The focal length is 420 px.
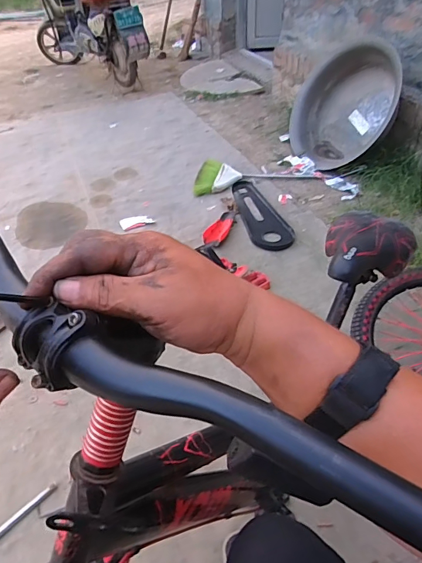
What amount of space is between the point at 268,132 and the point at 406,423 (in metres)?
2.331

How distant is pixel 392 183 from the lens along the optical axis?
71.55 inches

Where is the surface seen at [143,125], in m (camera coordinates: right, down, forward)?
(-0.411, -0.956, 2.543)

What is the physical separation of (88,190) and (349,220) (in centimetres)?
148.1

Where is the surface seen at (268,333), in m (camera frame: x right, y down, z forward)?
(0.036, 0.033, 0.259)

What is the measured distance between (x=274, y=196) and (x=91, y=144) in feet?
3.903

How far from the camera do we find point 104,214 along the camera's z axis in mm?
1776

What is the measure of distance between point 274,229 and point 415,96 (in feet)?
3.292

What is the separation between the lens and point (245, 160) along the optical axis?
6.891 feet

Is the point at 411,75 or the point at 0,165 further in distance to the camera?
the point at 0,165

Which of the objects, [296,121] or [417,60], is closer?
[417,60]

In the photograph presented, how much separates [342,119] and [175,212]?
1083 millimetres

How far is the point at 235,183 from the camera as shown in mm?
1884

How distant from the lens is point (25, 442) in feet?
3.317

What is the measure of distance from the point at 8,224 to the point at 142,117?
3.964 ft

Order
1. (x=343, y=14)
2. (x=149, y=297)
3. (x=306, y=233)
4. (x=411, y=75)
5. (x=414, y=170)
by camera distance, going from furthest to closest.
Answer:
(x=343, y=14), (x=411, y=75), (x=414, y=170), (x=306, y=233), (x=149, y=297)

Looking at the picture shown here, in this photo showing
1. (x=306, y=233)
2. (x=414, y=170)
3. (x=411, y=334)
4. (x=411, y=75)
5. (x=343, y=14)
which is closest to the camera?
(x=411, y=334)

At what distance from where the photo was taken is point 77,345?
9.32 inches

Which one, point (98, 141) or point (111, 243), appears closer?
point (111, 243)

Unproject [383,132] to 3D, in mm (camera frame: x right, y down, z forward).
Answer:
(770, -665, 1854)

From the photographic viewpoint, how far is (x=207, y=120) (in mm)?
2577

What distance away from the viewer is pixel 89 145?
93.11 inches

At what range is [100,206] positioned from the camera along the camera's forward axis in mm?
1827
